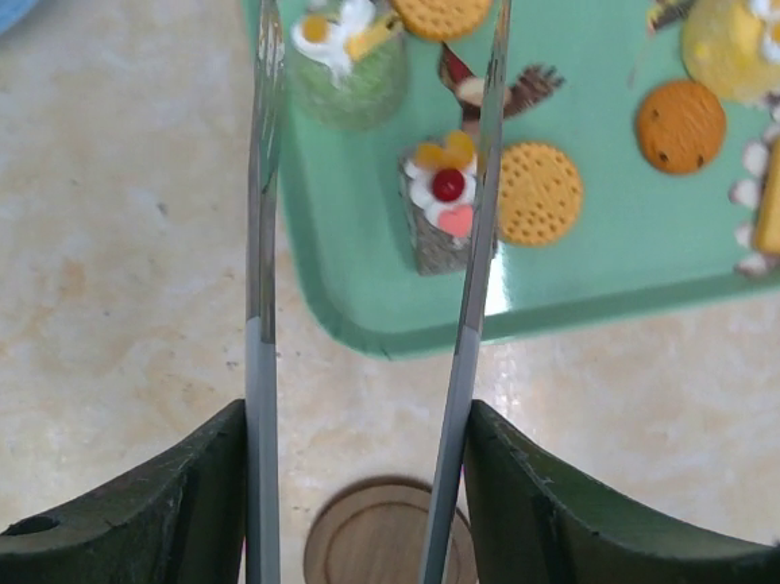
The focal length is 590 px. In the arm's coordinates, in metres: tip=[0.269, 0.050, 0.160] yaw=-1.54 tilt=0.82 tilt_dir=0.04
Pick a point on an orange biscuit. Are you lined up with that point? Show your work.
Orange biscuit: pixel (679, 113)
Spot straight below the gripper: (366, 359)
Error right in the image ~ 0.146 m
Error up in the image ~ 0.117 m
Image right, in the arm's axes = (cos(yaw), sin(yaw)) = (cos(-1.54), sin(-1.54)) = (0.031, -1.000)
Image up, in the arm's axes = (-sin(yaw), cos(yaw)) = (1.000, 0.031)
Move = error right * image right + error up * image up = 0.146 * (0.031, -1.000) + 0.117 * (1.000, 0.031) = (0.122, -0.142) m
New position = tip + move = (0.269, 0.050) + (0.122, -0.142) = (0.391, -0.092) m
Length of the move = sqrt(0.122**2 + (-0.142)**2) = 0.187 m
Lined up (within 0.02 m)? 0.187 >= 0.02, so no
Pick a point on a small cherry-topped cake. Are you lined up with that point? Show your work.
Small cherry-topped cake: pixel (440, 162)
Spot straight below the gripper: (366, 359)
Error right in the image ~ 0.030 m
Error up in the image ~ 0.082 m
Image right, in the arm's axes = (cos(yaw), sin(yaw)) = (cos(-1.54), sin(-1.54)) = (0.031, -1.000)
Image up, in the arm's axes = (-sin(yaw), cos(yaw)) = (1.000, 0.031)
Move = error right * image right + error up * image up = 0.030 * (0.031, -1.000) + 0.082 * (1.000, 0.031) = (0.083, -0.027) m
New position = tip + move = (0.269, 0.050) + (0.083, -0.027) = (0.352, 0.023) m
Length of the move = sqrt(0.083**2 + (-0.027)**2) = 0.087 m
Lined up (within 0.02 m)? 0.087 >= 0.02, so no
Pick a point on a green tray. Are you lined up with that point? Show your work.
Green tray: pixel (655, 255)
Spot straight below the gripper: (366, 359)
Error right in the image ~ 0.142 m
Error up in the image ~ 0.051 m
Image right, in the arm's axes = (cos(yaw), sin(yaw)) = (cos(-1.54), sin(-1.54)) = (0.031, -1.000)
Image up, in the arm's axes = (-sin(yaw), cos(yaw)) = (1.000, 0.031)
Move = error right * image right + error up * image up = 0.142 * (0.031, -1.000) + 0.051 * (1.000, 0.031) = (0.055, -0.140) m
New position = tip + move = (0.269, 0.050) + (0.055, -0.140) = (0.324, -0.090) m
Length of the move = sqrt(0.055**2 + (-0.140)**2) = 0.150 m
Lined up (within 0.02 m)? 0.150 >= 0.02, so no
